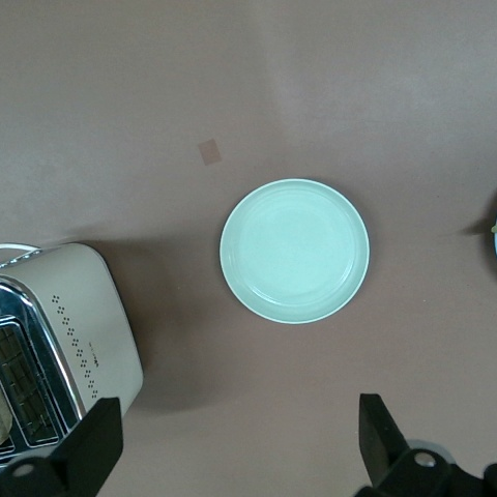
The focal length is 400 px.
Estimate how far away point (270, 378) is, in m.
0.607
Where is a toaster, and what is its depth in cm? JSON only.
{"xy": [40, 316], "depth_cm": 40.3}
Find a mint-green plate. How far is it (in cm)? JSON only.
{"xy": [293, 251], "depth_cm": 55.1}
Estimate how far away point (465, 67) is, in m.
0.496
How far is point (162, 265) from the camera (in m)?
0.572
